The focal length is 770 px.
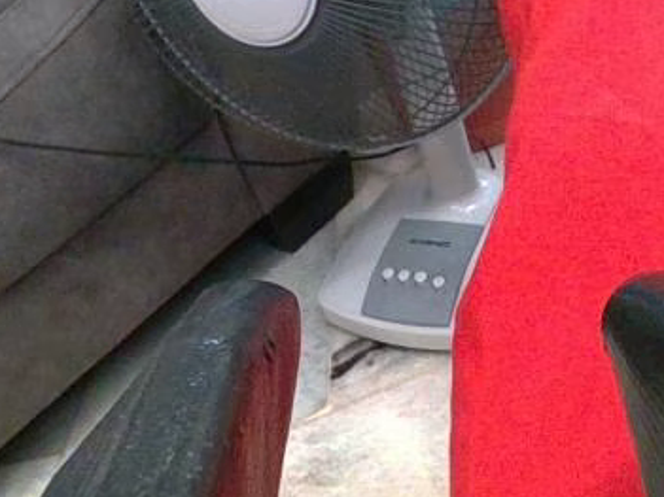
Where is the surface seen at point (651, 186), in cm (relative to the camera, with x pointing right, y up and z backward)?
(8.9, 1.7, -20.7)

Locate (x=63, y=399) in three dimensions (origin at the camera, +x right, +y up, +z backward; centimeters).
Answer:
(-25.9, -14.7, -76.8)

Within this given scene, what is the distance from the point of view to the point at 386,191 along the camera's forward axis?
2.765ft

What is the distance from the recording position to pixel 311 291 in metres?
0.840

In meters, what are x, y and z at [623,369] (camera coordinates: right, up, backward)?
(0.038, -0.016, -0.097)

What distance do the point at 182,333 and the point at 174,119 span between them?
0.613 metres

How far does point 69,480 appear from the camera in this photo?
64mm

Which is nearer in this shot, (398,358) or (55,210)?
(55,210)

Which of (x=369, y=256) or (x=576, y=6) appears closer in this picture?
(x=576, y=6)

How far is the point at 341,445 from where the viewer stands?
2.243 ft

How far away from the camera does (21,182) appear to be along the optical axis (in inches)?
23.60

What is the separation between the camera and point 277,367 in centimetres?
8.8

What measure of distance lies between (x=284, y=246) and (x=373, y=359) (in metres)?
0.195

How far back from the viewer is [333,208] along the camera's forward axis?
88.7cm

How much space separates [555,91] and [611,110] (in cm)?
2.8

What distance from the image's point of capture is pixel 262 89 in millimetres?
550

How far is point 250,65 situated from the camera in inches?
21.12

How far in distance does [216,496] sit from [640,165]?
0.184 meters

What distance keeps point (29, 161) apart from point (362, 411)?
1.143ft

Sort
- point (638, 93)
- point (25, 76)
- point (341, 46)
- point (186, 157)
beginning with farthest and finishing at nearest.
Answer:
point (186, 157), point (25, 76), point (341, 46), point (638, 93)

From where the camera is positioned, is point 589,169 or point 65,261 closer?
point 589,169

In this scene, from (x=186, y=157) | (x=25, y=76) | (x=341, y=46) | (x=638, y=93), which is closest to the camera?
(x=638, y=93)

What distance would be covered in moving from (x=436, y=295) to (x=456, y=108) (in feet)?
0.726
